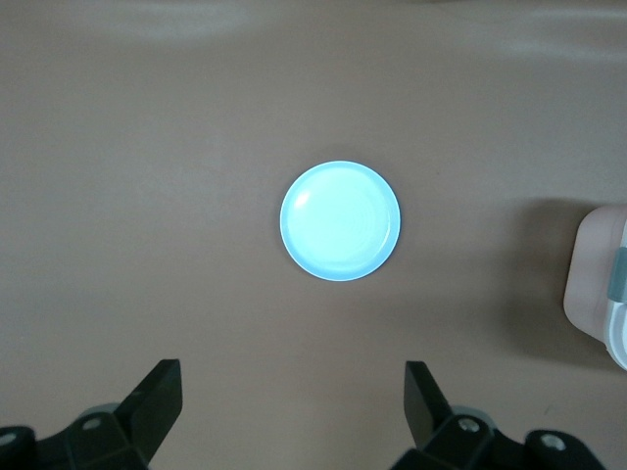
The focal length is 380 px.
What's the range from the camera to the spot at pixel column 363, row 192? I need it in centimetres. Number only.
59.8
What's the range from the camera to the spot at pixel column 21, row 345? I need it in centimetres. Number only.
64.3
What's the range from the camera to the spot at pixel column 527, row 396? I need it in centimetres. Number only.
60.8
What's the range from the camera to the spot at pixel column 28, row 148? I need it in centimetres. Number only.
62.5
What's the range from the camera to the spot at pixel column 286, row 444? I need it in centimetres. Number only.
63.1
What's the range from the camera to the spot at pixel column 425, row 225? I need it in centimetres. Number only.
60.2
